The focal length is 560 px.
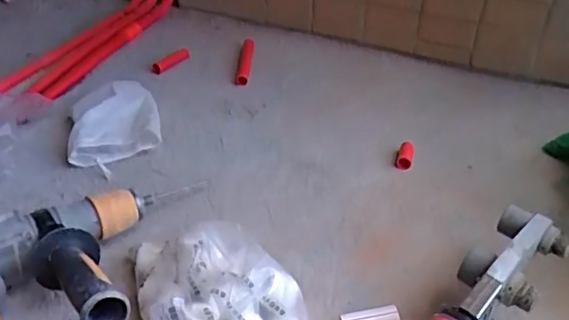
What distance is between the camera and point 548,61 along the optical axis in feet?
3.271

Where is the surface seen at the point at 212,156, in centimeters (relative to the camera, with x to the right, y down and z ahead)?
(-9.9, -0.5, 77.6)

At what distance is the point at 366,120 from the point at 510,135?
0.742ft

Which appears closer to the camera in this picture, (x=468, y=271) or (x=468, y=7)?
(x=468, y=271)

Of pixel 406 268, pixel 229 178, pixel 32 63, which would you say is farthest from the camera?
pixel 32 63

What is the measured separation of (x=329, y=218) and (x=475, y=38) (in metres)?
0.463

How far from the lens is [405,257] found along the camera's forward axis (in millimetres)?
665

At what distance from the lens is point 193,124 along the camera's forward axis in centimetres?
84.3

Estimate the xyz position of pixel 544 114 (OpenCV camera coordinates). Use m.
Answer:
(0.426, -0.074, 0.909)

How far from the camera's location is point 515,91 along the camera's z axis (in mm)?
942

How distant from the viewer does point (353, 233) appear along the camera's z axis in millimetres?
700

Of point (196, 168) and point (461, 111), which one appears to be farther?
point (461, 111)

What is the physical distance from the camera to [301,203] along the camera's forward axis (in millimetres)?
736

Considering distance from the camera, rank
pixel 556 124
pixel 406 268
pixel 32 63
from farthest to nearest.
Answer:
1. pixel 32 63
2. pixel 556 124
3. pixel 406 268

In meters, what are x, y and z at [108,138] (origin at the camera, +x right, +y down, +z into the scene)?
(-0.239, -0.029, 0.773)

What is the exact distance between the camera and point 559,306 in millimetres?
601

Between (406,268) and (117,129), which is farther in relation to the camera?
(117,129)

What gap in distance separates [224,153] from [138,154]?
0.392 ft

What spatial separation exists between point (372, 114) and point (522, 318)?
438 mm

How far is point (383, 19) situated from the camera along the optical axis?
98.2 centimetres

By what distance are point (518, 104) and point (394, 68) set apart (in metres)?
0.217

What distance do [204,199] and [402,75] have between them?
0.448 meters

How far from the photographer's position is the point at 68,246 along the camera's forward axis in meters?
0.567
